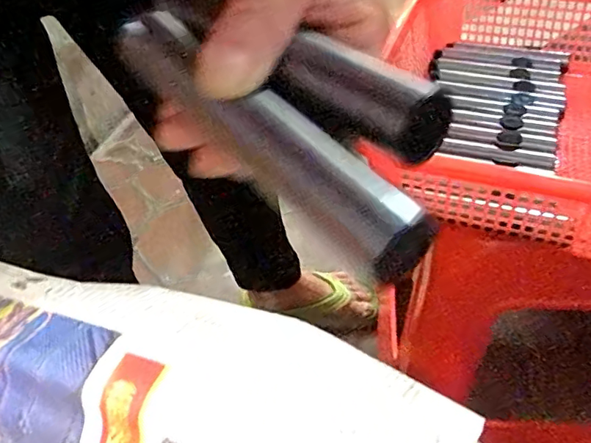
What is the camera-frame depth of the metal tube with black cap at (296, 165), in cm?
17.6
